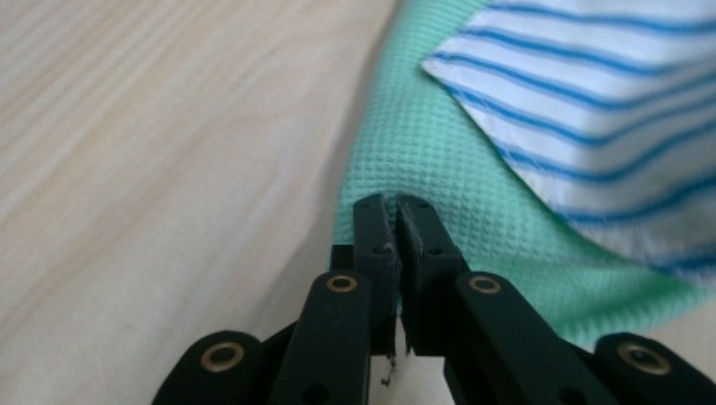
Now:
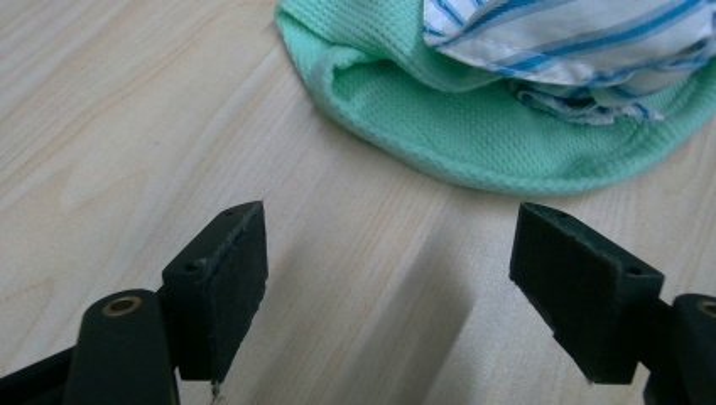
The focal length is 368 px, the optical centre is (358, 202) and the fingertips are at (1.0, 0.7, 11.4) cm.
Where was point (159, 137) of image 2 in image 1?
[132, 318]
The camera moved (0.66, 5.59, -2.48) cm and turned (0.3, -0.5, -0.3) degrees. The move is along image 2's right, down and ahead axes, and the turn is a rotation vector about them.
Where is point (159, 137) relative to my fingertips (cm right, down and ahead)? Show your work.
Same point in image 1: (132, 318)
Lens distortion: small
With the camera's turn undone = (132, 318) rotated by (-0.3, 0.5, 0.3) degrees = (135, 318)
Disparity in y = 318 - 137 = 181 px
Pixels from centre = 318 - 202 = 116 px
Depth = (focal length * move down - pixels from centre * move ahead) / disparity = (368 * 5.59 - 116 * (-2.48)) / 181 = (2057.12 - (-287.68)) / 181 = 2344.8 / 181 = 13.0 cm
Right of the camera = (x - centre x) * depth / focal length = (159 - 358) * 13.0 / 368 = -7.0 cm
Down from the camera = (y - centre y) * depth / focal length = (137 - 202) * 13.0 / 368 = -2.3 cm
From the fingertips = (right, down, depth) - fingertips = (-7.0, -2.3, 13.0) - (1.0, 0.7, 11.4) = (-8.0, -3.0, 1.6) cm
If I closed now, would that point be between the fingertips? no
